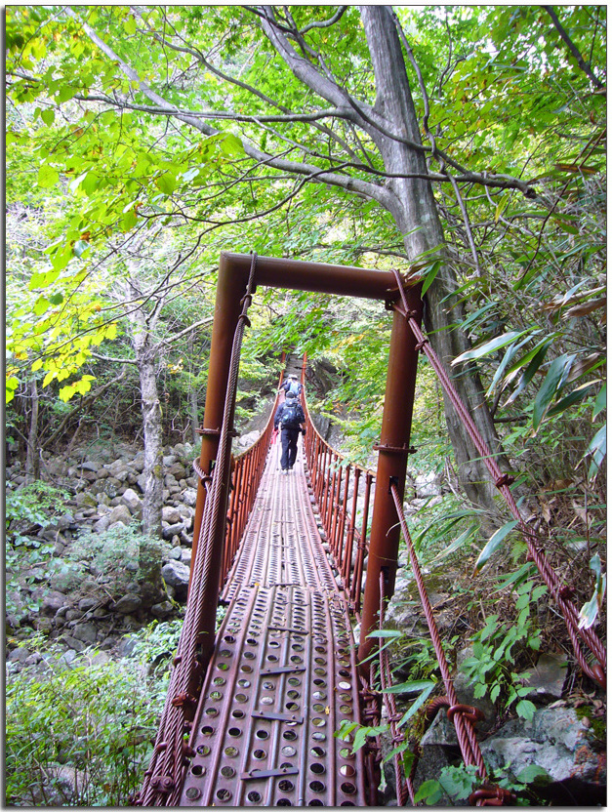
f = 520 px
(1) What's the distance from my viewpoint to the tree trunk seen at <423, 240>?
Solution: Approximately 11.9 ft.
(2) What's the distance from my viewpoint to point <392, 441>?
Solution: Approximately 11.2 ft.
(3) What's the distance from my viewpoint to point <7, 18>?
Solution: Approximately 10.6 ft.
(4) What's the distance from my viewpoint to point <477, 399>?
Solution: Approximately 11.3 ft.
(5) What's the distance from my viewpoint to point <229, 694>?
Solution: Approximately 9.7 ft.
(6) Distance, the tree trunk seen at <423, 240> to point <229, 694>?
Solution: It's about 10.2 ft.
